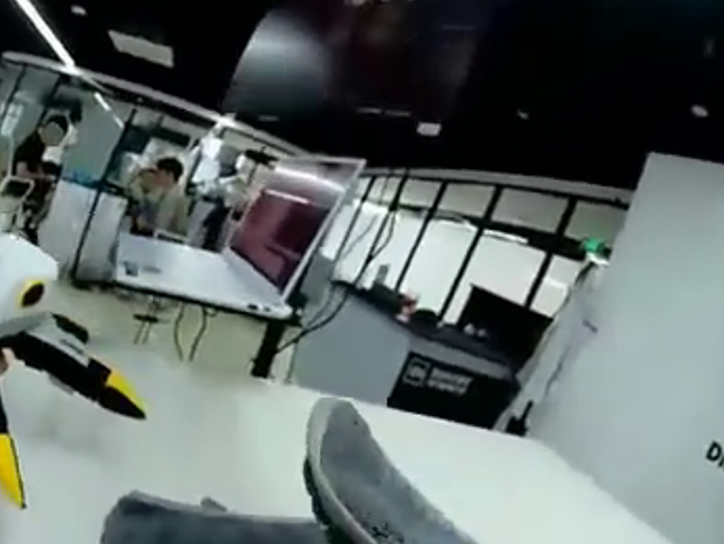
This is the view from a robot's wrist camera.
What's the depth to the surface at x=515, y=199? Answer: 14.6ft.
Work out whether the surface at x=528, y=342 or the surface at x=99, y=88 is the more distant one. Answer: The surface at x=99, y=88.
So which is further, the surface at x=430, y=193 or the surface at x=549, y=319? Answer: The surface at x=430, y=193.
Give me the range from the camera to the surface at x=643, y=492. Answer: 6.4ft.
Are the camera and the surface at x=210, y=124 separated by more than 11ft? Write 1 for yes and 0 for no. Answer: 1
